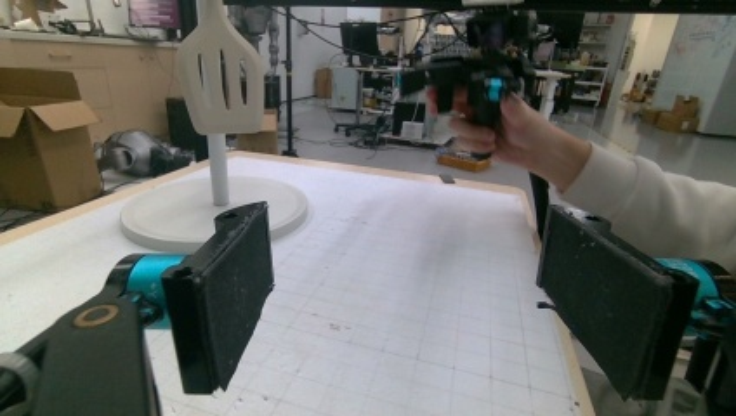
Is point (485,203) or point (610,71) the nearer one? Answer in a sentence. Point (485,203) is in front.
Tell me which of point (56,193) and point (450,248) sits nearer to the lens. Answer in a sentence. Point (450,248) is closer to the camera.
Let me know the depth of point (172,297). [cm] Answer in a sentence. Its depth is about 6.4 cm.
Estimate depth: point (495,397). [cm] Answer in a sentence. That's 22.8 cm.
Let me know the depth of point (348,314). [cm] Answer in a sentence. It's roughly 29.4 cm from the lens.
Please compute the straight-line distance between point (495,397) and point (450,248). [cm] Tell me briefly. Estimated: 19.2 cm.
I'd like to know the distance between point (348,314) and point (172,297). [cm] Answer in a sentence. That's roughly 24.1 cm.
